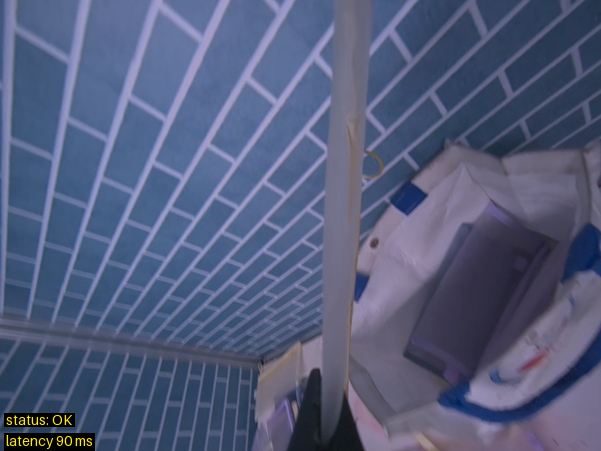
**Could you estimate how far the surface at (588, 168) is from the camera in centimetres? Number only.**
20.0

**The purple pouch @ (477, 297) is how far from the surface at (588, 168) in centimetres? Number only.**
22.3

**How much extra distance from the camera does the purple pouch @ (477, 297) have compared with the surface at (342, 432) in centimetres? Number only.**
30.2

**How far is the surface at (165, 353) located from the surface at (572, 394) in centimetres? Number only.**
83.8

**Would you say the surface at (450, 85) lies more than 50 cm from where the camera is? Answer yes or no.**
no

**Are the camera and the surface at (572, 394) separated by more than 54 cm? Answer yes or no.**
no

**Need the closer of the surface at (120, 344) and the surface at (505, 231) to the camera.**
surface at (505, 231)

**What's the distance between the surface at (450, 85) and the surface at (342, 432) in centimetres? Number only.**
33.0

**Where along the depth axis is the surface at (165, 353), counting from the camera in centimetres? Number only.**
71.1

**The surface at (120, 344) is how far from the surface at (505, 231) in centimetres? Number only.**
85.8

